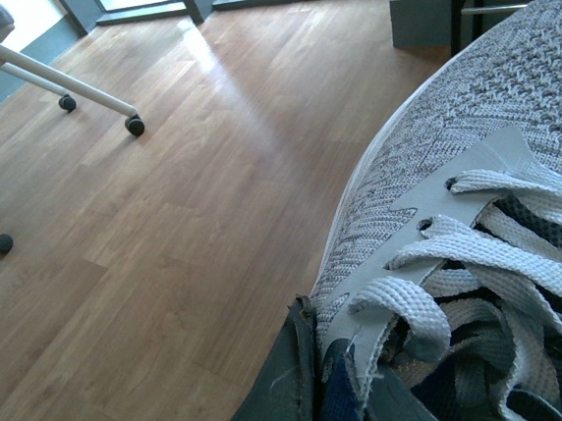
which nearer pixel column 108, row 342 or pixel column 526, row 47:
Pixel column 526, row 47.
closer to camera (pixel column 502, row 313 vs pixel column 309, row 160):
Pixel column 502, row 313.
depth to pixel column 218, row 80:
125.0 cm.
camera-to-pixel column 102, row 225 distance:
94.3 cm.
camera depth of pixel column 387, row 362:
8.2 cm.
